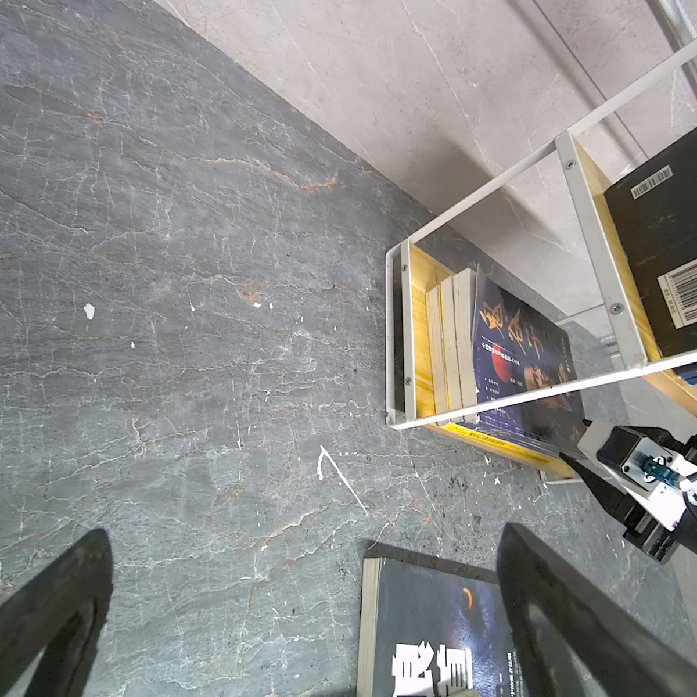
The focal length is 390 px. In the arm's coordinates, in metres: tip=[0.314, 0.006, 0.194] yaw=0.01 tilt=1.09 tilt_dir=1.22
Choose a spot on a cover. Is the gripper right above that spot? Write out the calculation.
Cover: at (445, 640)
Spot straight below the gripper: (137, 561)
Gap right in the image ≈ 0.245 m
Gap up in the image ≈ -0.052 m
Image right, in the arm's axes = (cos(yaw), sin(yaw)) = (cos(0.01), sin(0.01)) = (1.000, 0.010)
Image up, in the arm's axes = (-sin(yaw), cos(yaw)) = (-0.010, 1.000)
Move = gap right × image right + gap up × image up = 0.245 × (1.000, 0.010) + (-0.052) × (-0.010, 1.000) = (0.246, -0.050) m
Goal = tip + move = (0.314, 0.006) + (0.246, -0.050) = (0.560, -0.044) m
Distance to move = √(0.246² + (-0.050)²) = 0.251 m
Lined up (within 0.02 m)? 0.251 ≥ 0.02, so no
